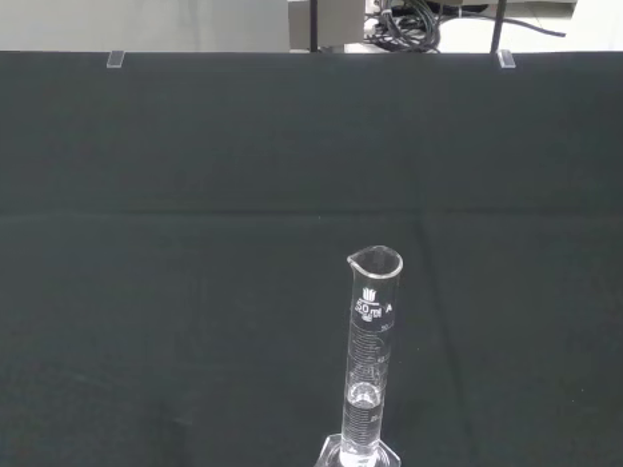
Tell me the distance between point 256,60 and the graduated cylinder seen at 364,379. Give it in centimeters. Number only.
63.3
Where along the depth axis is the graduated cylinder seen at 364,379, counting from the camera? Give it in centimeters. Number only.
50.1
camera distance: point 256,60 less than point 552,235? Return a boolean.
False
